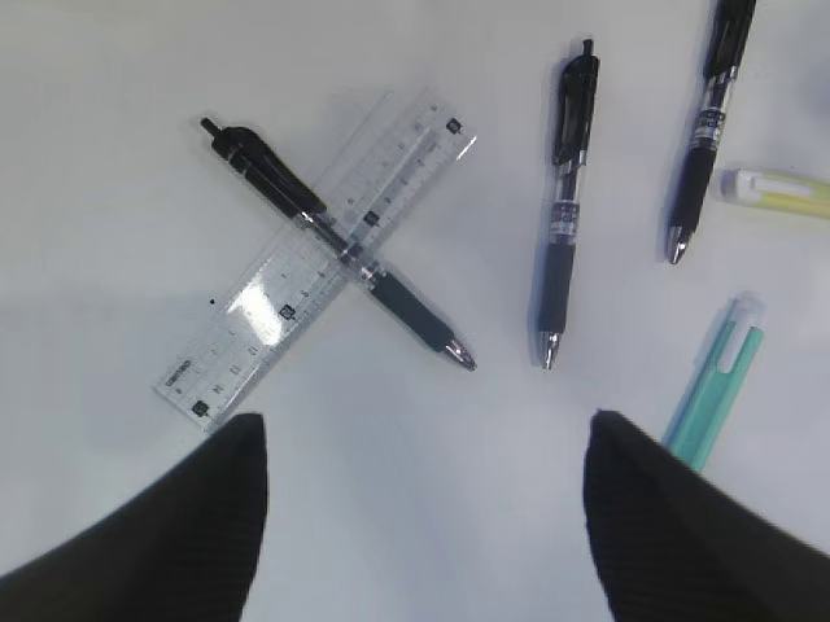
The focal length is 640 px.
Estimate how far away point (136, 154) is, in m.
0.25
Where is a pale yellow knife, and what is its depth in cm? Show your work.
Location: (777, 192)
Edge pixels: (772, 210), (778, 172)
Span in the image = sqrt((778 - 772)**2 + (210 - 172)**2) = 38 px
Physical span ~ 1.8 cm
Depth = focal length * physical span / span in the image = 640 * 1.8 / 38 = 30.3 cm
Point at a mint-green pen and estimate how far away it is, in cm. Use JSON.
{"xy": [717, 388], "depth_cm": 28.2}
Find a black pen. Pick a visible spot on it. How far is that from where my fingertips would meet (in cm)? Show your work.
Where the fingertips would meet: pixel (427, 457), depth ~ 12.0 cm
Black pen: pixel (402, 301), depth ~ 26.0 cm
Ahead = object depth - fingertip depth = 26.0 - 12.0 = 14.0 cm
Right of the fingertips ~ -0.8 cm
Down from the fingertips ~ -2.7 cm
Distance = sqrt(ahead**2 + right**2 + down**2) = sqrt(14.0**2 + (-0.8)**2 + (-2.7)**2) = 14.3 cm
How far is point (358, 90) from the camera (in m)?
0.27
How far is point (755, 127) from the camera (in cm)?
30.4
